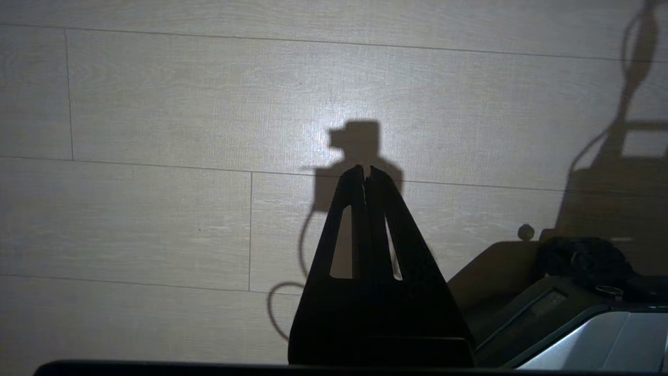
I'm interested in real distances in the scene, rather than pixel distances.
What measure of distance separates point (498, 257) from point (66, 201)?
70.7 cm

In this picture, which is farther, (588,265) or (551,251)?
(551,251)

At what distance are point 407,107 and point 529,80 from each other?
0.604ft

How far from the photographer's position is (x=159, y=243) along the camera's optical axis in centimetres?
54.8

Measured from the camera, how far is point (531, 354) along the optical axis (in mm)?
304

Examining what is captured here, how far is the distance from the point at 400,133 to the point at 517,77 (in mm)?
192

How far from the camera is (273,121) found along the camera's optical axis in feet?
1.687

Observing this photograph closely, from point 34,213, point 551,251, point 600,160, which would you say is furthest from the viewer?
point 34,213

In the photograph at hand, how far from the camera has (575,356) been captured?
296 millimetres

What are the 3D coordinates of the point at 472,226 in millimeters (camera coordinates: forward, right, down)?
(530, 220, 52)

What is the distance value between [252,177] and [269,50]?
0.191m

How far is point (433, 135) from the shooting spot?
0.512 m

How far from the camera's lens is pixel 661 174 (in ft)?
1.675

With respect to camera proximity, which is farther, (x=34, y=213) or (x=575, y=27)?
(x=34, y=213)

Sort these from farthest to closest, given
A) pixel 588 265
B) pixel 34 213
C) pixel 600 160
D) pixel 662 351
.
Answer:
pixel 34 213, pixel 600 160, pixel 588 265, pixel 662 351

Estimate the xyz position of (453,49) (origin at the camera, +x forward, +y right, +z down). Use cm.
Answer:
(49.2, 17.6, -21.1)

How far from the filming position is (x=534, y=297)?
354mm

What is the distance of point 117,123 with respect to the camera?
0.522 meters

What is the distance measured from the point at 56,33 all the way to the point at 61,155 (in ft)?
0.603

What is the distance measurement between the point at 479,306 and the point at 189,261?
478mm

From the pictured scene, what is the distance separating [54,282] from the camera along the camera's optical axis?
1.860 feet

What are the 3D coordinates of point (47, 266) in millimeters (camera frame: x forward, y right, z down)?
(563, -483, 124)

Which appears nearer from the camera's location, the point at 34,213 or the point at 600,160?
the point at 600,160
